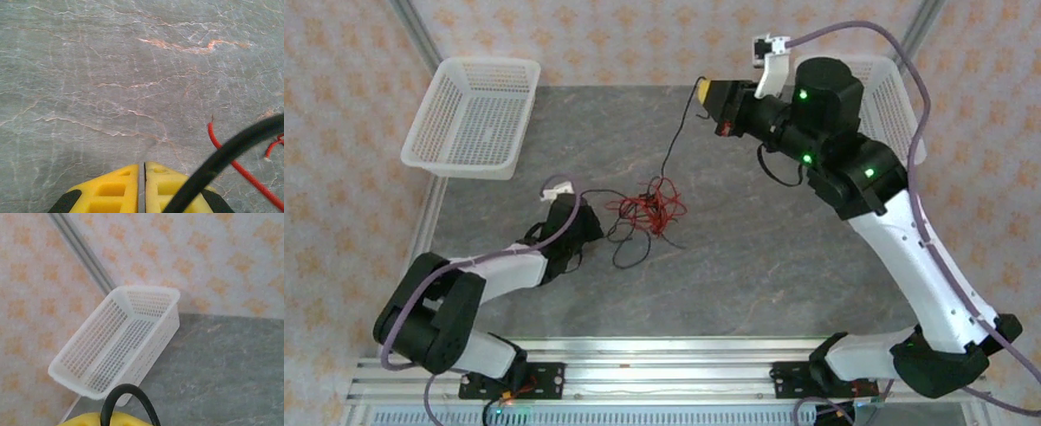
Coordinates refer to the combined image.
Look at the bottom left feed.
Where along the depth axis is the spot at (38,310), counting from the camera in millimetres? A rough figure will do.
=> 794 millimeters
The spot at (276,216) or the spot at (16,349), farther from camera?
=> the spot at (16,349)
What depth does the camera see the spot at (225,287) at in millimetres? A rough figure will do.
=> 722 millimeters
